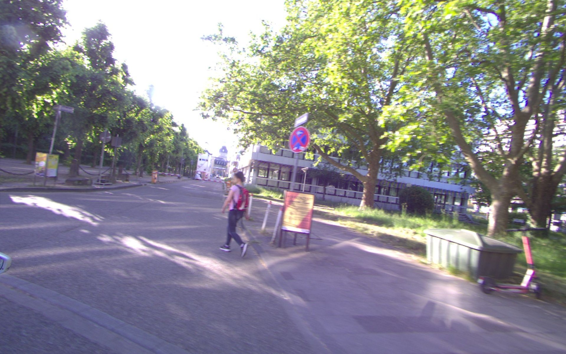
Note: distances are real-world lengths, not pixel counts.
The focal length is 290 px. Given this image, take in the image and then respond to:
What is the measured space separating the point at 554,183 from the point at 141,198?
22.4 metres

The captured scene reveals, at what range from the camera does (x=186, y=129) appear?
59.0 meters

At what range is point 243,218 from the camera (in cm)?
575

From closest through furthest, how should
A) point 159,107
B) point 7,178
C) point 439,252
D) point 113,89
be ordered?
point 439,252
point 7,178
point 113,89
point 159,107

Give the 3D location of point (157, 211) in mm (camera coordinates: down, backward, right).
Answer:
(877, -10033, -4361)

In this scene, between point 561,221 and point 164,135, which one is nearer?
point 164,135

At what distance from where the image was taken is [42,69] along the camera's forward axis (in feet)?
38.8

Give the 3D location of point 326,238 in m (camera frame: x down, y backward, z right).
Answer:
(1.57, -8.95, 1.30)

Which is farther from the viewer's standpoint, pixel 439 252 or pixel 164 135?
pixel 164 135

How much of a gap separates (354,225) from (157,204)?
327 inches

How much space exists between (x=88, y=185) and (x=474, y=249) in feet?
53.8

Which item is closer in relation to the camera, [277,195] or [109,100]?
[109,100]

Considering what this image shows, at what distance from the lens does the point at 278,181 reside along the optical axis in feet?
113

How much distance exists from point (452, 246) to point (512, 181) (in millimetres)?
6358

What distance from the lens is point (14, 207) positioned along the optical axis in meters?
7.41

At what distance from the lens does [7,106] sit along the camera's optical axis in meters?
11.8

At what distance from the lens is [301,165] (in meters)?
35.2

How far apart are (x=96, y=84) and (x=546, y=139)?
26829 mm

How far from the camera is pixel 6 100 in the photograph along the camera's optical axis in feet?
36.7

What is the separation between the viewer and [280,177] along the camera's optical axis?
114 feet

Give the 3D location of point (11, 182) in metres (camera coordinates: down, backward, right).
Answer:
(-0.10, -11.90, -11.17)

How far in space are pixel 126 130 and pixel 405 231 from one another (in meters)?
23.5

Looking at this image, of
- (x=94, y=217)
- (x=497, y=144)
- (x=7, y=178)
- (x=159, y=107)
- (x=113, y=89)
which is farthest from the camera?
(x=159, y=107)
